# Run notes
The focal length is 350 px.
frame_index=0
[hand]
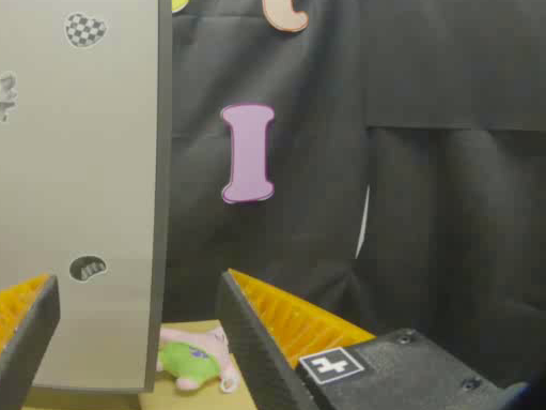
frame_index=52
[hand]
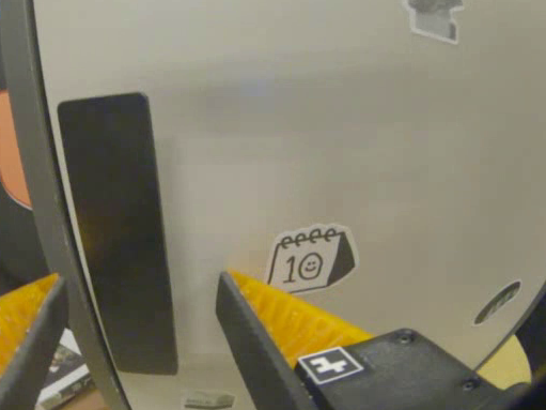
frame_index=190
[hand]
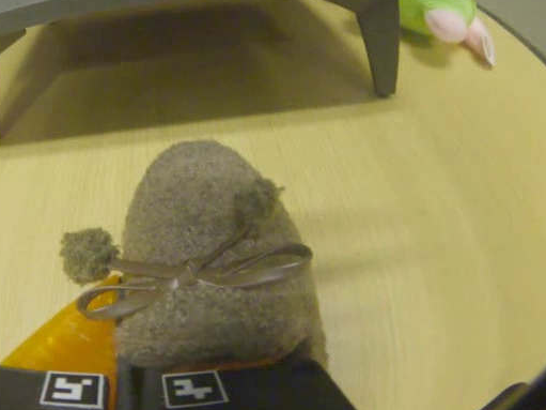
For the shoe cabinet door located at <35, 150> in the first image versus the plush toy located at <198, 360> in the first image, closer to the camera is the shoe cabinet door.
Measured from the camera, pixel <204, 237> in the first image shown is 106.5cm away.
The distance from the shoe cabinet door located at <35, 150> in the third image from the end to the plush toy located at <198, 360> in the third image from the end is 57.4cm.
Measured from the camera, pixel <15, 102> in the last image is 24.1cm away.
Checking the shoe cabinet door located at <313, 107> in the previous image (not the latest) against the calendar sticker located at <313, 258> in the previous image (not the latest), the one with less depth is the shoe cabinet door.
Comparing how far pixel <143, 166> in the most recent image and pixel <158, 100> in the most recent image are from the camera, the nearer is pixel <143, 166> in the most recent image.
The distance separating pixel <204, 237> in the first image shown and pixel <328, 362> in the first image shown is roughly 100.3cm.
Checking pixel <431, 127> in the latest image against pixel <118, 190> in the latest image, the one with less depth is pixel <118, 190> in the latest image.
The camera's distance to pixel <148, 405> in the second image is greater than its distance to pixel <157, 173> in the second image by 8.0cm.
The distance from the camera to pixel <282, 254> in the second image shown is 17.0cm.
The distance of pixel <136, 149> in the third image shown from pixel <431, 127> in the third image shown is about 22.7cm.
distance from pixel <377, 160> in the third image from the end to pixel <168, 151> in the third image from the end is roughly 92.2cm
